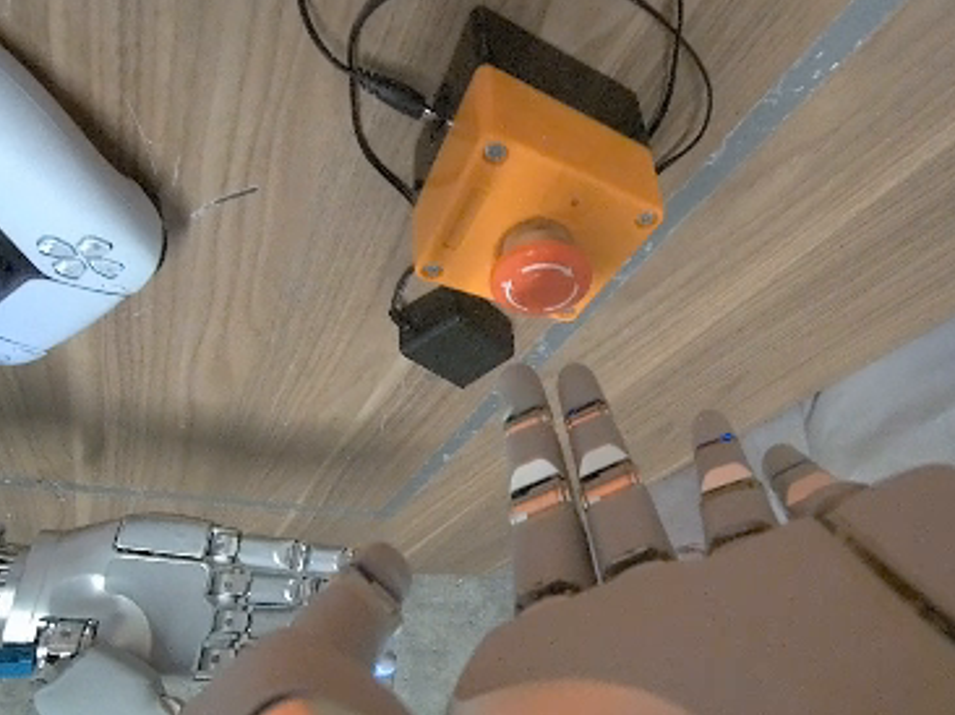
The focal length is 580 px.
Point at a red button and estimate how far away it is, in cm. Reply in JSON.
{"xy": [541, 272], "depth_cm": 22.4}
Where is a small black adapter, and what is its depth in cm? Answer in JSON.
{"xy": [455, 327], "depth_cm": 33.0}
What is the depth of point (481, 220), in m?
0.22
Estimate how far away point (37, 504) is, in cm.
52.7
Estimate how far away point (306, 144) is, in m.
0.25
